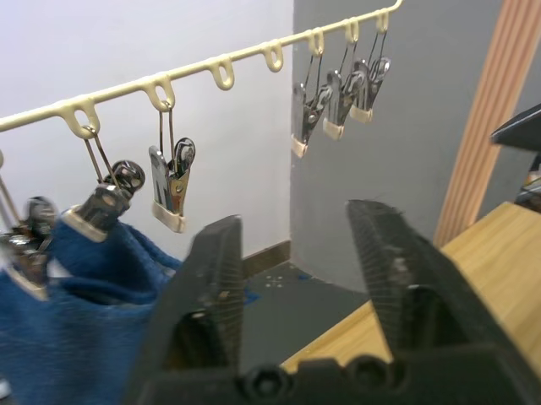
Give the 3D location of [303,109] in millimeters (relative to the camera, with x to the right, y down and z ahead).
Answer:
(20, -62, 225)

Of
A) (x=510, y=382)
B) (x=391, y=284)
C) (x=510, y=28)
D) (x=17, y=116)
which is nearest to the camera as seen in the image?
(x=510, y=382)

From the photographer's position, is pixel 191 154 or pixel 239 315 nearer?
pixel 239 315

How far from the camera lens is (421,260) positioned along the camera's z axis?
0.071 m

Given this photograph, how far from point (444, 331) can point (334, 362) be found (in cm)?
2.4

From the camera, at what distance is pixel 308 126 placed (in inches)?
9.07

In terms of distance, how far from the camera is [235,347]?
76 mm

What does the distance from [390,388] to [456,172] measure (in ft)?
1.510

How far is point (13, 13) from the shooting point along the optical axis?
0.609 metres

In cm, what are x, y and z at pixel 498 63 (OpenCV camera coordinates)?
(25.3, -15.5, 37.5)

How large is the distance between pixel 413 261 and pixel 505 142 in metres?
0.162

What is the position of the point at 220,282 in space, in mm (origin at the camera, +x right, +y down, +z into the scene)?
(-12, 18, 74)

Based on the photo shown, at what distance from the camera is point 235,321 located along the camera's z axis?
7.8 centimetres

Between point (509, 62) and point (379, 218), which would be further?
point (509, 62)

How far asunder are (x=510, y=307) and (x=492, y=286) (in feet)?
0.110

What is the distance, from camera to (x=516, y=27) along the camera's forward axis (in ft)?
1.164

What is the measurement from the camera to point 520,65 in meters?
0.369

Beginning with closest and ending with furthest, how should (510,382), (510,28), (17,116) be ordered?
1. (510,382)
2. (17,116)
3. (510,28)

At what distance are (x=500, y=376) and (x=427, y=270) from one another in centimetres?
2.3

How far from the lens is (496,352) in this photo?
0.175ft

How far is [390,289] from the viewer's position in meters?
0.070

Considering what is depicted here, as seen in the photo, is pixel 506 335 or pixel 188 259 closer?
pixel 506 335
